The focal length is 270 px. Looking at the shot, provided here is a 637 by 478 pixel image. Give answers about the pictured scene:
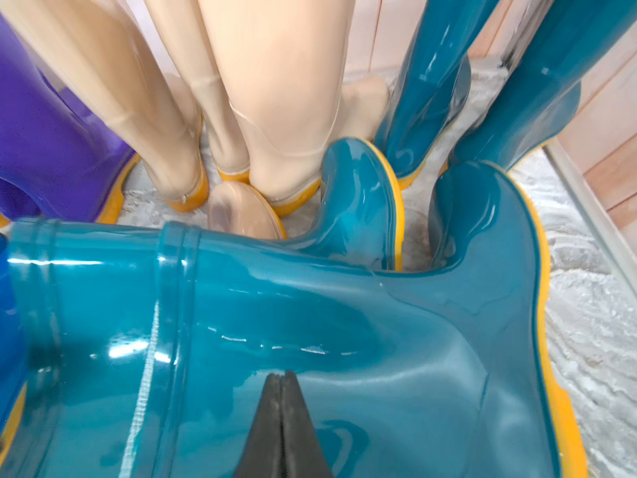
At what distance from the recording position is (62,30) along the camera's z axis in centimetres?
13.9

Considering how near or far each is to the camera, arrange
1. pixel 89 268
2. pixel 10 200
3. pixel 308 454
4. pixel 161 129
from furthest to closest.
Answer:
pixel 10 200 > pixel 161 129 > pixel 89 268 > pixel 308 454

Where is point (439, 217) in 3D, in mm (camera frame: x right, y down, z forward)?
(114, -20, 277)

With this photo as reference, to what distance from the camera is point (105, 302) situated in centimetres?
14.0

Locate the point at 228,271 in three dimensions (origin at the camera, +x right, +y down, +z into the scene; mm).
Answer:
(-51, 17, 145)

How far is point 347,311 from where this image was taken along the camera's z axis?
0.167m

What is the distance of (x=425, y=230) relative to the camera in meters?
0.331

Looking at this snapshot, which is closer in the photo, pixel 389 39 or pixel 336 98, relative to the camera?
pixel 336 98

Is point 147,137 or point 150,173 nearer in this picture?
point 147,137

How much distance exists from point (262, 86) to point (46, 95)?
241 mm

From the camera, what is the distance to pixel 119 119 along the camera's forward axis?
19.7 centimetres

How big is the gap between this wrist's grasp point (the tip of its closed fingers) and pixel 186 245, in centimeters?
9.0

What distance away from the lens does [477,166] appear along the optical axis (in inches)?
10.59

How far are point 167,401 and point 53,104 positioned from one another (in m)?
0.303

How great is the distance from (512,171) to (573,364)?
20.7 centimetres

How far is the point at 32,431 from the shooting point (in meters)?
0.121

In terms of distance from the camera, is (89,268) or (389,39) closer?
(89,268)

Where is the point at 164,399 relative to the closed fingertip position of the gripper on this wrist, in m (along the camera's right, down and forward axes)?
(-0.074, 0.034, 0.045)

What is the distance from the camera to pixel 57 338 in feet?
0.441

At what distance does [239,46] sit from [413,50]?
132 millimetres

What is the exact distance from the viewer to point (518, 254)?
231 mm

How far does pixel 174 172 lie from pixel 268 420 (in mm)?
281

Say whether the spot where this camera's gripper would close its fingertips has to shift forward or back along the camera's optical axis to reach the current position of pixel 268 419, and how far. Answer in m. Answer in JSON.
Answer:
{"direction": "back", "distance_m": 0.024}

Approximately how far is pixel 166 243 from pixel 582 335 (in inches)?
14.22

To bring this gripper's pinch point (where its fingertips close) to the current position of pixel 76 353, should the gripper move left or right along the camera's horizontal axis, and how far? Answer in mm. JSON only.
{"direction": "left", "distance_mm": 129}

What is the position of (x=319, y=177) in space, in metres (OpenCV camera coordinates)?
(-0.001, -0.068, 0.318)

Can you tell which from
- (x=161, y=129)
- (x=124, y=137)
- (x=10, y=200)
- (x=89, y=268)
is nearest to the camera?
(x=89, y=268)
